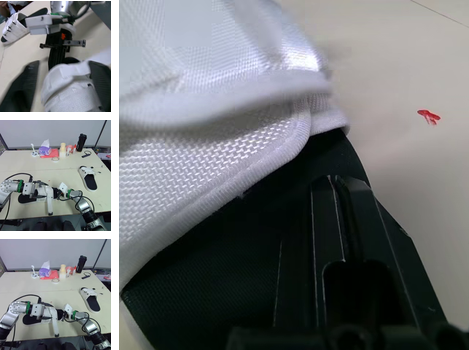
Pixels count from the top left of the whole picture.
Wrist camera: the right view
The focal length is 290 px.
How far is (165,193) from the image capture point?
7.3cm

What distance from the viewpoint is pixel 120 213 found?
0.075 m

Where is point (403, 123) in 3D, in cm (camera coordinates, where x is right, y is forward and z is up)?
(5.6, 14.5, 2.6)

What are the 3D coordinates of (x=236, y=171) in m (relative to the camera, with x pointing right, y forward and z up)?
(-0.015, 0.074, 0.001)

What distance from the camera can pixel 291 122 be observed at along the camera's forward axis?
0.082m

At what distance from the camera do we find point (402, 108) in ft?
0.500

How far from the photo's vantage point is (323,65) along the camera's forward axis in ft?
0.285

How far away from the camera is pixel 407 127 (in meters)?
0.143

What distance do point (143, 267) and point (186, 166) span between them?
0.034m

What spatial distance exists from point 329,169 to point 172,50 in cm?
6.0

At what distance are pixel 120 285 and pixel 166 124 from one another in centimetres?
4.7

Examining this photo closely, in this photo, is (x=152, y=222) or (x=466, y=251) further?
(x=466, y=251)

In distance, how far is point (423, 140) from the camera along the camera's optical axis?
0.450 feet

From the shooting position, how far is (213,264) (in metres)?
0.084

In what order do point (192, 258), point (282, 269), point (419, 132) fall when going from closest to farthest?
point (282, 269), point (192, 258), point (419, 132)

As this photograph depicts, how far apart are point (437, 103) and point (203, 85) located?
13.2 cm

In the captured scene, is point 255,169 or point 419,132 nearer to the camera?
point 255,169

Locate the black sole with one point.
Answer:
[255, 285]
